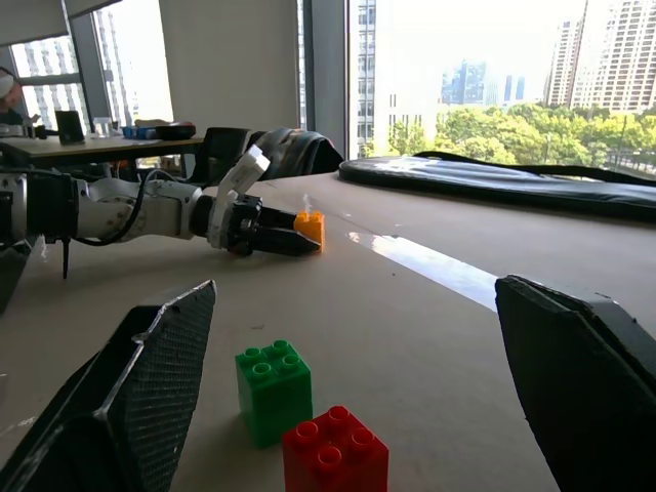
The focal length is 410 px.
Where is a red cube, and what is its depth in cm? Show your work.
Position in the image: (331, 453)
Edge pixels: (283, 448), (387, 448)
Span in the image = 387 - 283 = 104 px
Actual span: about 4.0 cm
Distance = focal length * actual span / span in the image = 410 * 4.0 / 104 = 15.8 cm
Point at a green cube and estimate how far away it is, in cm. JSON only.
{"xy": [274, 384], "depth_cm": 19.2}
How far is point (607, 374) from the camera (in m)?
0.062
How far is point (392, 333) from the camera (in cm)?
28.3
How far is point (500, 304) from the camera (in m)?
0.096
